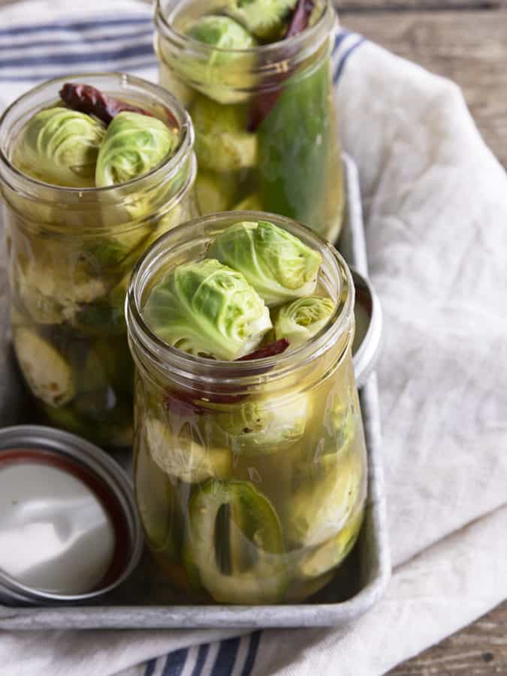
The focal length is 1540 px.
From this photo, how wide is the sliced jalapeno at x=235, y=543? Tell me briefly.
Best guess: 3.4 centimetres.
From this photo, how wide is the jar rim at x=247, y=366? Tell me briefly.
Best guess: 7.1 centimetres.
From this photo, how wide is the glass mason jar at x=245, y=443? Tell me briefly.
Best guess: 7.5 centimetres.
From this photo, how wide is the brussels sprout at x=207, y=311? Tell me briefly.
Best guess: 2.9 centimetres.
If you measured the glass mason jar at x=245, y=443 with a tape, what would you get along its longest side? Tell me briefly.
It measures roughly 12.8 centimetres.
When you look at this picture and think about how far things are from the camera, which would you say is nearer, the glass mason jar at x=245, y=443 or the metal jar lid at x=366, y=328? Tell me briefly.
The glass mason jar is in front.
Need depth of the brussels sprout at x=207, y=311 from the camera. Tell me briefly.
The depth is 47.7 centimetres.
